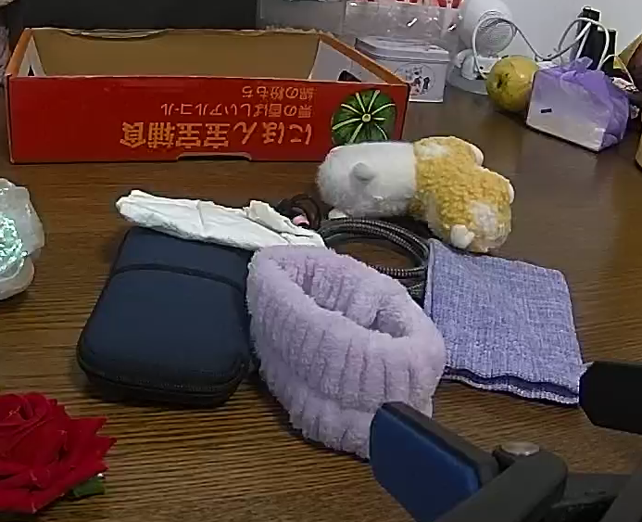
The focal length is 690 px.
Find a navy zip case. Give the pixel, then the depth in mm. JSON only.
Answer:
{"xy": [165, 320], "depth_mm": 292}

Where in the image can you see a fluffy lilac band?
(339, 353)

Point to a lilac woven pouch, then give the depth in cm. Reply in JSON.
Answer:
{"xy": [503, 320], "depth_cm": 36.2}

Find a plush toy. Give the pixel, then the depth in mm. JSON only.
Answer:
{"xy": [419, 179], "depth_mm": 457}

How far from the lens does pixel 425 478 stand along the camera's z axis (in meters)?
0.122

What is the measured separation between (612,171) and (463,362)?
1.496 feet

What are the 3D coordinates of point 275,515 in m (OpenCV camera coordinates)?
(-0.013, 0.092, 0.240)

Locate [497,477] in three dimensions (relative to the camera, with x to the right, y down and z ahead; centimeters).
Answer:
(2.7, 3.1, 9.7)

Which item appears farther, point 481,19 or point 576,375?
point 481,19

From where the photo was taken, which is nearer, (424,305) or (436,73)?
(424,305)

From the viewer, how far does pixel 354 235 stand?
0.439 meters

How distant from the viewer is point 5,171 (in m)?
0.474

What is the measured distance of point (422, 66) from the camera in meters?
0.790

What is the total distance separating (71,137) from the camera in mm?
490

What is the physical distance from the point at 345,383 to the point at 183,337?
0.239 ft

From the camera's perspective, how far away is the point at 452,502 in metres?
0.112

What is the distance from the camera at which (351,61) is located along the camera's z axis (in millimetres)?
671

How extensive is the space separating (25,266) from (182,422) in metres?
0.110

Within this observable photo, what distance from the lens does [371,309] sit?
0.280 metres

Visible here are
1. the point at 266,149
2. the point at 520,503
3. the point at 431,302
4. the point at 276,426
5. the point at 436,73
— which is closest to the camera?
the point at 520,503

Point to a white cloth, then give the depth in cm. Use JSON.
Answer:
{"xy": [198, 212], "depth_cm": 36.8}

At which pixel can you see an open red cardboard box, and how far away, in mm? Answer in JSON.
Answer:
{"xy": [198, 118], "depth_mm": 514}

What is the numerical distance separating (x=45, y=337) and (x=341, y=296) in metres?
0.141
